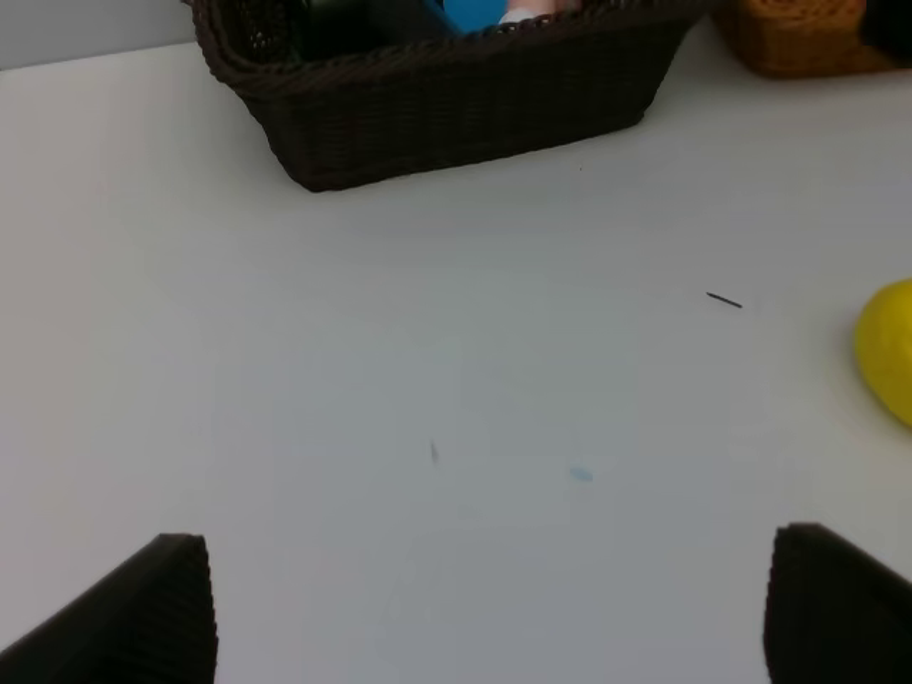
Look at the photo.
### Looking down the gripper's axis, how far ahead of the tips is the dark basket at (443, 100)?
406 mm

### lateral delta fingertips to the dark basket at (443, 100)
12 mm to the left

